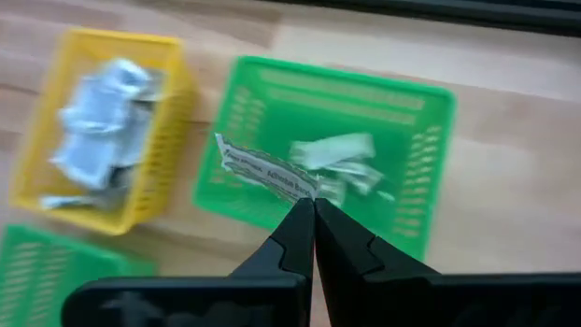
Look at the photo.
Q: Which of the spot at pixel column 437, row 227 and the spot at pixel column 169, row 190 is the camera farther from?
A: spot at pixel column 169, row 190
Q: Could you estimate how far the spot at pixel column 24, row 258 is from the camera (centimeters)? No need to be exact.
A: 25
Q: Between the spot at pixel column 184, row 260 and the spot at pixel column 426, row 195, which is at greater depth?
A: spot at pixel column 184, row 260
Q: How far is the spot at pixel column 308, row 246 from me, looking through this camera (centimeters)? No need to be exact.
A: 7
